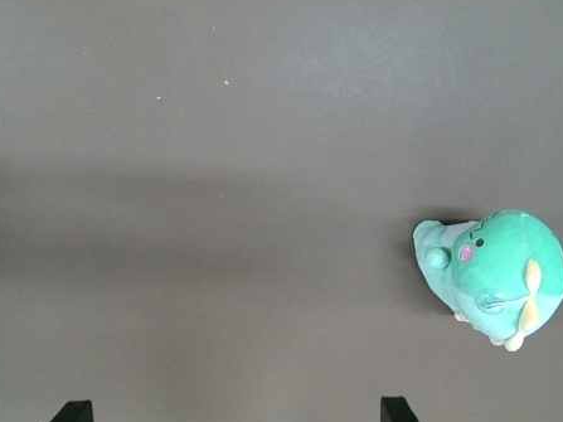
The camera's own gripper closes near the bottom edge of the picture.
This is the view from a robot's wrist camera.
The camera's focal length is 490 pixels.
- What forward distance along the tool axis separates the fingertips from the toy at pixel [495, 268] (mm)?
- 277 mm
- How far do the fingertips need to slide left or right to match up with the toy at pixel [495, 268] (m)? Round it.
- 0.22 m right
